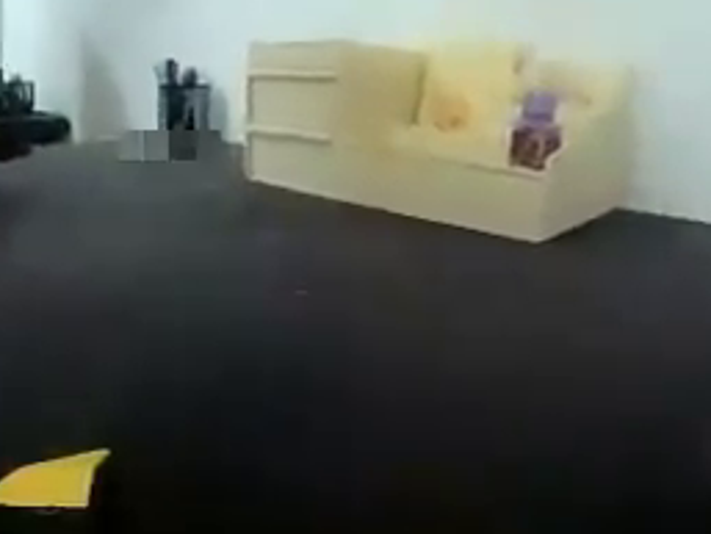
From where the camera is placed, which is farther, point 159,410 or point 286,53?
point 286,53

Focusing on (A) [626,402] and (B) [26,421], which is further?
(A) [626,402]

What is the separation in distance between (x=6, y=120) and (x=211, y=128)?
2.534ft

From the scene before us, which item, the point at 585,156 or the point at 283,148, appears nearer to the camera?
the point at 585,156

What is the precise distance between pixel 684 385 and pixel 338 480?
0.139 metres

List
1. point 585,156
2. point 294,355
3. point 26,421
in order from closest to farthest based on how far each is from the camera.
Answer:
1. point 26,421
2. point 294,355
3. point 585,156

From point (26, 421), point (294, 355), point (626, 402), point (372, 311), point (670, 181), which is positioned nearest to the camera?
point (26, 421)

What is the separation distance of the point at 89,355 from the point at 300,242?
0.665 ft

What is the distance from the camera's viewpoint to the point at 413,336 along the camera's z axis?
0.251 meters

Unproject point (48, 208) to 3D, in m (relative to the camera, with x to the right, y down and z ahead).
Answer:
(-0.260, -0.041, 0.444)

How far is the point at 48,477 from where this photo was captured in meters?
0.102

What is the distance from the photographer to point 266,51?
1.870 feet

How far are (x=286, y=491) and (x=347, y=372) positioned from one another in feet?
0.242

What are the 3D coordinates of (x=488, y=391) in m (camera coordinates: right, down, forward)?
(0.047, 0.046, 0.204)

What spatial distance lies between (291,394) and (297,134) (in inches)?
15.90

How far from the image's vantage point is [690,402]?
0.610 ft

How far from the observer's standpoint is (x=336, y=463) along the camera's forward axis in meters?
0.161

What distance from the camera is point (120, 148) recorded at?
0.854 metres

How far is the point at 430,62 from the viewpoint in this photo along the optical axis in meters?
0.592

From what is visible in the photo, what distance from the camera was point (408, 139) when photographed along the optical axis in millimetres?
550

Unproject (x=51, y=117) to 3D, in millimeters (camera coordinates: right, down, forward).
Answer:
(-872, -389, 1457)

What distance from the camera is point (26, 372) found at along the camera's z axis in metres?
0.194

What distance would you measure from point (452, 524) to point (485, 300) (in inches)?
6.80
